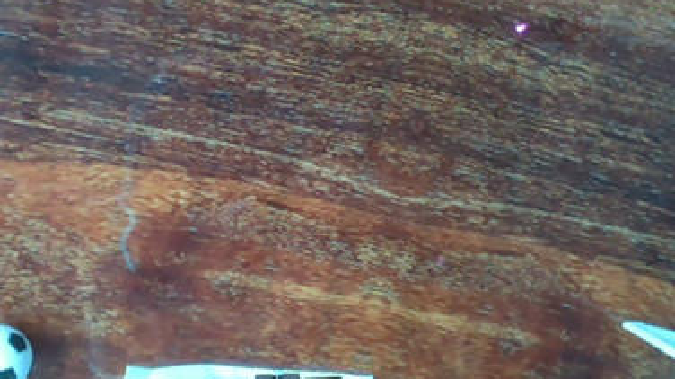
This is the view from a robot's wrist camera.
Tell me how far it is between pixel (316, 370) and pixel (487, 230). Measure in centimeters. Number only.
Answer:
11.9
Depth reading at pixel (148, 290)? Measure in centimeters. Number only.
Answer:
42.1
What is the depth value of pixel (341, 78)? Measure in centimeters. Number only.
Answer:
42.2
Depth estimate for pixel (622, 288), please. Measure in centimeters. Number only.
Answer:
46.4
